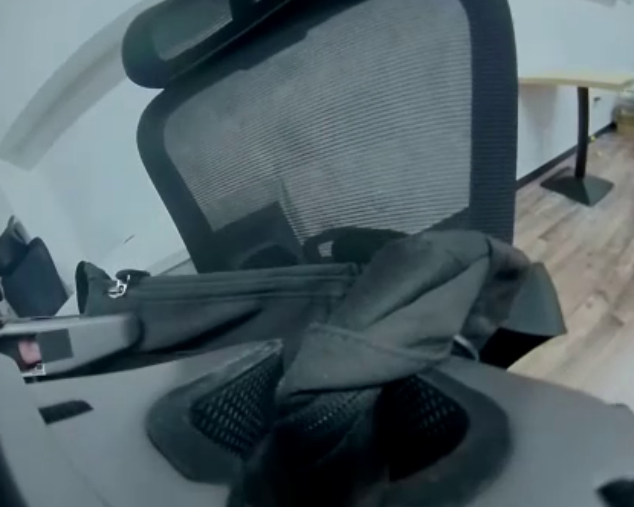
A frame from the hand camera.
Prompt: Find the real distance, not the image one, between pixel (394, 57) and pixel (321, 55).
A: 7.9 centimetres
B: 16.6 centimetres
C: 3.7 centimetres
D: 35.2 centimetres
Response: A

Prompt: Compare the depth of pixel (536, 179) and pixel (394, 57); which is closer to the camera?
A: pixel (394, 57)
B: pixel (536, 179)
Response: A

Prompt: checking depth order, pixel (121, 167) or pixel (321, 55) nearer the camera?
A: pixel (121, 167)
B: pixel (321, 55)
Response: B

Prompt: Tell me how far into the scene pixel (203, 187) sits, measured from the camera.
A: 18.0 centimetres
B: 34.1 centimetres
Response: B

